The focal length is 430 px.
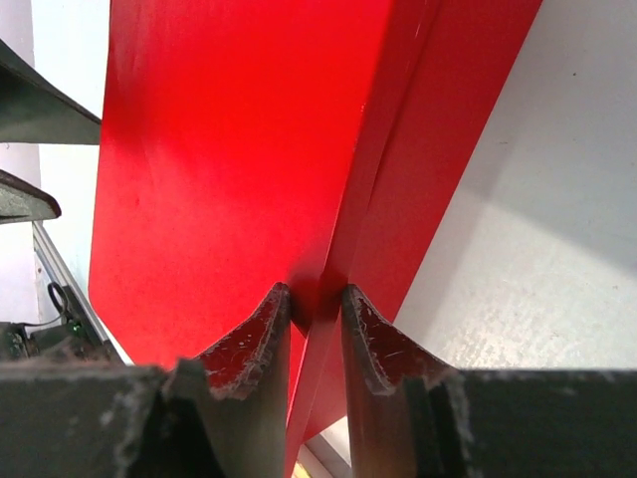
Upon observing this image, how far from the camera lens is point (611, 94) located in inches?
5.15

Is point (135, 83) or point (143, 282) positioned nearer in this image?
point (135, 83)

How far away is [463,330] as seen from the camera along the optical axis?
0.592 ft

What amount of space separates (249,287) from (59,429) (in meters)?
0.135

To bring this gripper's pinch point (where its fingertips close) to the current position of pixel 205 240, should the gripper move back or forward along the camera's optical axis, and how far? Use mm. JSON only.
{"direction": "forward", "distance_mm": 35}

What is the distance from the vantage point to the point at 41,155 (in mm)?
673

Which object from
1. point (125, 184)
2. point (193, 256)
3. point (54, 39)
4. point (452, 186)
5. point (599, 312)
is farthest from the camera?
point (54, 39)

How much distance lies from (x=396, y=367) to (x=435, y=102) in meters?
0.086

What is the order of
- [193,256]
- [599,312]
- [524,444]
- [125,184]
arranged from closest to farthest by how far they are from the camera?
1. [524,444]
2. [599,312]
3. [193,256]
4. [125,184]

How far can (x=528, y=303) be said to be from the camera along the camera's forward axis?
0.522 feet

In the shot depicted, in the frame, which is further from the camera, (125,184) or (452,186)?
(125,184)

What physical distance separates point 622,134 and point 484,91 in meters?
0.044

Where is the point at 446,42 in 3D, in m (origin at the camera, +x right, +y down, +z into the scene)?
(0.035, -0.055, 0.118)

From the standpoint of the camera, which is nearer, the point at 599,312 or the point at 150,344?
the point at 599,312

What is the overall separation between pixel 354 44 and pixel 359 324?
0.242 feet

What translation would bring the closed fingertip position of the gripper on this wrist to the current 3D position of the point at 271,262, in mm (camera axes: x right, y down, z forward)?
(-16, -10, 5)

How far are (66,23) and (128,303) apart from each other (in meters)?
0.409

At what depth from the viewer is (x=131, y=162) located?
0.739ft

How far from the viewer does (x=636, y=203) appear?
0.131m

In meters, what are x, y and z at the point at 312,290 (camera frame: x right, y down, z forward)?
(-0.002, 0.017, 0.140)

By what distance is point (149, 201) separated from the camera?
0.710 feet

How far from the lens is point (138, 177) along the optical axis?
22.3cm

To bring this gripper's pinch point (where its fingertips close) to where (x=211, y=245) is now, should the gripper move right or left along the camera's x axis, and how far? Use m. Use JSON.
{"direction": "left", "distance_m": 0.044}

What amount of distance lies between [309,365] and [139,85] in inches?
6.18

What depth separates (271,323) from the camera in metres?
0.106

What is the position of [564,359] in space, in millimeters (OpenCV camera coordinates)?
(88, 43, 152)

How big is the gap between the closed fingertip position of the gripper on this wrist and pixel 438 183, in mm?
61
